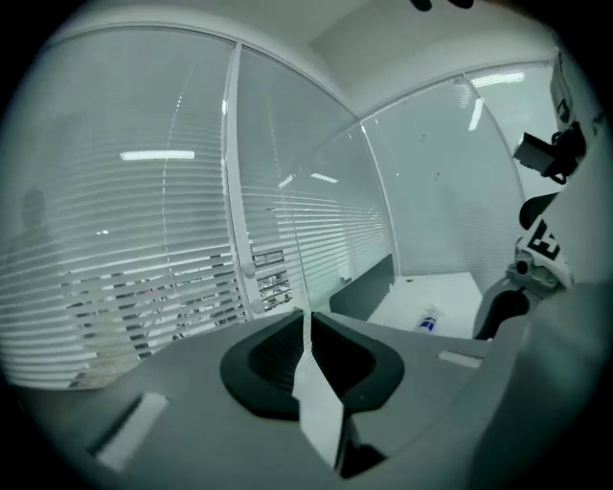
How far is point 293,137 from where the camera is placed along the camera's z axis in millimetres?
534

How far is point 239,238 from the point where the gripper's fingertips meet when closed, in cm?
28.3

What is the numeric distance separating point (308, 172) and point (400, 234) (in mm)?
1017

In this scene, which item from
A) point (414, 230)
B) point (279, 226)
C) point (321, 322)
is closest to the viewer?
point (321, 322)

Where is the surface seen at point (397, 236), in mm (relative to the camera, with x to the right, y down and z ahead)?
(801, -44, 1151)

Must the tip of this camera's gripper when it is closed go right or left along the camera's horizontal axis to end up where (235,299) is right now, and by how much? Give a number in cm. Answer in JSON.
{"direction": "left", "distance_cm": 17.7}

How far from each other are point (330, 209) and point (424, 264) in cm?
102.3

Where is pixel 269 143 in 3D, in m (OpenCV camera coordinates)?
(-0.132, -0.353, 0.449)

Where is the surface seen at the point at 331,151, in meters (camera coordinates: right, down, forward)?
(0.137, -0.497, 0.715)

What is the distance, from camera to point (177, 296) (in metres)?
0.228

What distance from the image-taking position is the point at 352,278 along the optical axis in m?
0.630

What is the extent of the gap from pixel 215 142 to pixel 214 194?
168 millimetres

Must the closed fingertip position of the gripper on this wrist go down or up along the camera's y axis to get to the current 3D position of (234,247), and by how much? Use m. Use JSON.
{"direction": "up", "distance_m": 0.040}

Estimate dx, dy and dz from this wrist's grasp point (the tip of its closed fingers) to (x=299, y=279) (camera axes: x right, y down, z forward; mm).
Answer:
(-32, 67, 338)

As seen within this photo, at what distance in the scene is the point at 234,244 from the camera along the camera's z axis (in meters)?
0.328

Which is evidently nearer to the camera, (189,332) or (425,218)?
(189,332)

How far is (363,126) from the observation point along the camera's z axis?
117.6cm

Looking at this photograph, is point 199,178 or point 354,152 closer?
point 199,178

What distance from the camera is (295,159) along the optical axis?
1.706 feet

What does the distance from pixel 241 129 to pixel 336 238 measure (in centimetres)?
54.3

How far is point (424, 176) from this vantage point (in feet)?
2.987

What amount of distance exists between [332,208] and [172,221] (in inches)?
22.26

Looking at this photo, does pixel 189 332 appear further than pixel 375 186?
No

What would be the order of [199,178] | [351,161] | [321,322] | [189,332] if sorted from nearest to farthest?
[321,322], [189,332], [199,178], [351,161]

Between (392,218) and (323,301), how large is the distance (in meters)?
1.056

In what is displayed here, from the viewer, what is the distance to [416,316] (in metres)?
0.555

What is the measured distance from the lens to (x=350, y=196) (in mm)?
751
